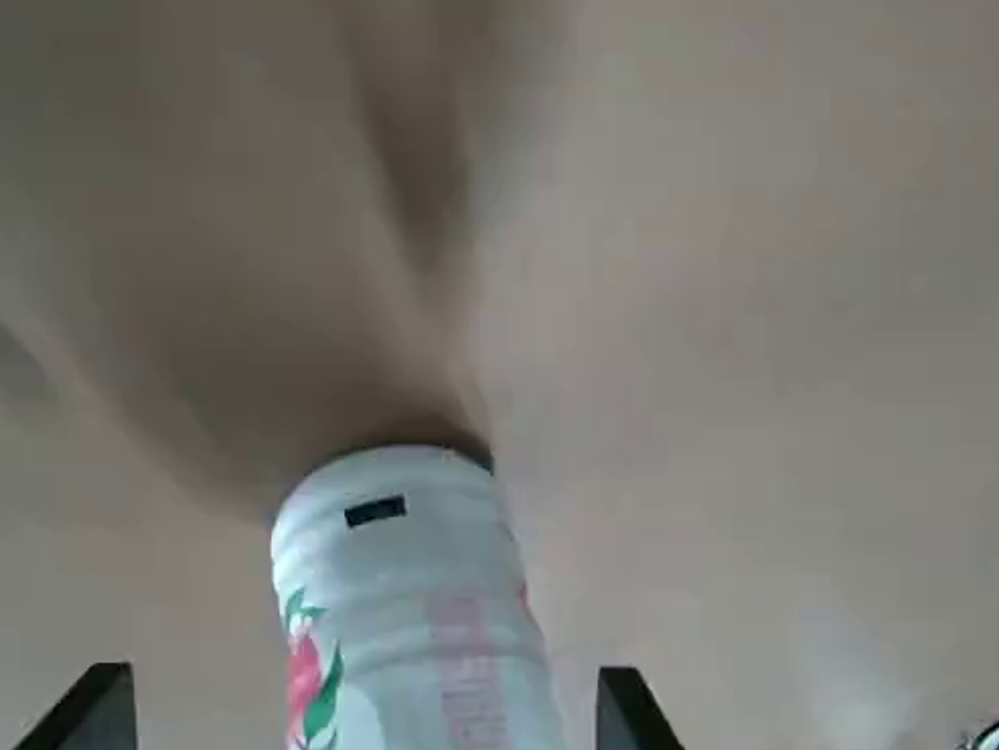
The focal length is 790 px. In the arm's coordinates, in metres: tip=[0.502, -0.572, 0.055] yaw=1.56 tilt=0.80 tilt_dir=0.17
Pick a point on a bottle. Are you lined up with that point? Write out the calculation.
Bottle: at (422, 694)
Going straight down, the gripper lands at: (339, 474)
Error right in the image ≈ 0.010 m
Error up in the image ≈ -0.004 m
Image right, in the arm's axes = (cos(yaw), sin(yaw)) = (cos(1.56), sin(1.56)) = (0.011, 1.000)
Image up, in the arm's axes = (-sin(yaw), cos(yaw)) = (-1.000, 0.011)
Move = error right · image right + error up · image up = 0.010 · (0.011, 1.000) + (-0.004) · (-1.000, 0.011) = (0.004, 0.010) m
Goal = tip + move = (0.502, -0.572) + (0.004, 0.010) = (0.506, -0.562) m
Distance to move = √(0.004² + 0.010²) = 0.011 m
Lined up (within 0.02 m)? 0.011 < 0.02, so yes
